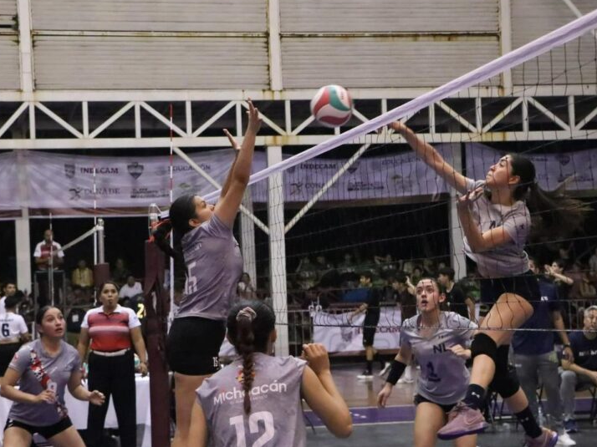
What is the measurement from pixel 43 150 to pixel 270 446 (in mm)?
17316

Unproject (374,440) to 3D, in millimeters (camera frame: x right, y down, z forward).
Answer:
(855, 2456, 12392)

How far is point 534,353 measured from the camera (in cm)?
1214

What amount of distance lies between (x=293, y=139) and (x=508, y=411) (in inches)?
326

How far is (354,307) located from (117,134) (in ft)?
23.6

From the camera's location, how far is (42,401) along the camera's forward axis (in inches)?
328

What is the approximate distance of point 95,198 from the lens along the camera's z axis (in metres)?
19.8

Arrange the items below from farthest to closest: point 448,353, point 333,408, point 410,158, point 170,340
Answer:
point 410,158
point 448,353
point 170,340
point 333,408

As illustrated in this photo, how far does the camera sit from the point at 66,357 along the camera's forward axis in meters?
8.96

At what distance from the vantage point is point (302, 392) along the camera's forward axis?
435 centimetres

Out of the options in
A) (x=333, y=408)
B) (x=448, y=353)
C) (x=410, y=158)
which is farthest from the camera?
(x=410, y=158)

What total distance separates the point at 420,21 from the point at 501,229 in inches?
632

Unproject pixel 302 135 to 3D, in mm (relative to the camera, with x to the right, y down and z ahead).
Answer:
(74, -1715, 21458)

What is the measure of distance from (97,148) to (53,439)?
42.4 ft

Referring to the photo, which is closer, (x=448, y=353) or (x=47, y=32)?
(x=448, y=353)

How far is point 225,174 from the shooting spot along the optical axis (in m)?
20.9

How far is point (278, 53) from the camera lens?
69.4 feet

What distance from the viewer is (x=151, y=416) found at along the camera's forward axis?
33.5ft

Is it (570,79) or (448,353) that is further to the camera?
(570,79)

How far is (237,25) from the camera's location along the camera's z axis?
2116cm

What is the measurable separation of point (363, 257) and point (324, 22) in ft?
16.0

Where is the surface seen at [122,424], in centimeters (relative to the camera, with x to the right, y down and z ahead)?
(-182, 208, 1136)

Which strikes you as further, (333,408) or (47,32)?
(47,32)
